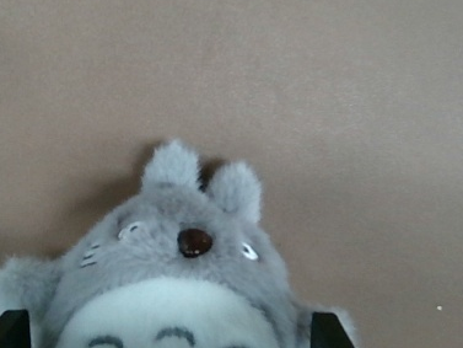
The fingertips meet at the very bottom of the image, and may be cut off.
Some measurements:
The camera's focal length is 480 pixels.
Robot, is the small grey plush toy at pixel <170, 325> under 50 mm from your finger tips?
Yep.

